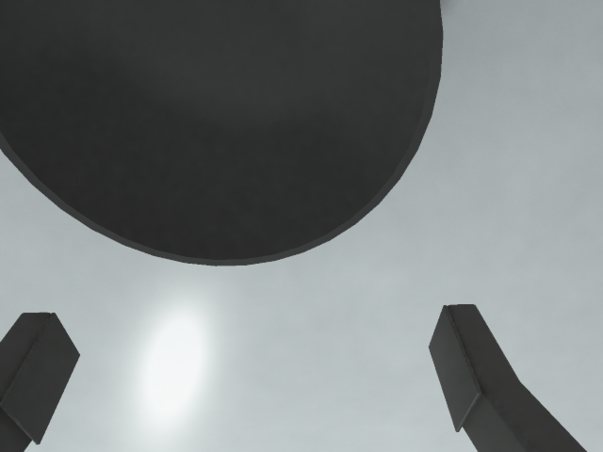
Find the distance between the bowl at (217,116) and the camera. Round it. Reply in plain English.
It's about 13 centimetres away.
Any idea how far the bowl at (217,116) is from pixel (250,156)? Round it. Reply in plain English.
Best guess: 2 centimetres.
Which is farther from the spot the photo was taken from, pixel (205,353) or pixel (250,156)? Reply in plain English.
Looks like pixel (205,353).
In this picture, how far from the camera is pixel (594,74)? Round it. Reply in plain English.
It's about 13 centimetres away.
Depth order question: does pixel (111,307) come after pixel (337,384) going away from the camera? Reply YES or NO.
NO
Depth of pixel (243,348) from the viewer? Round it. Reply in plain English.
About 21 centimetres from the camera.
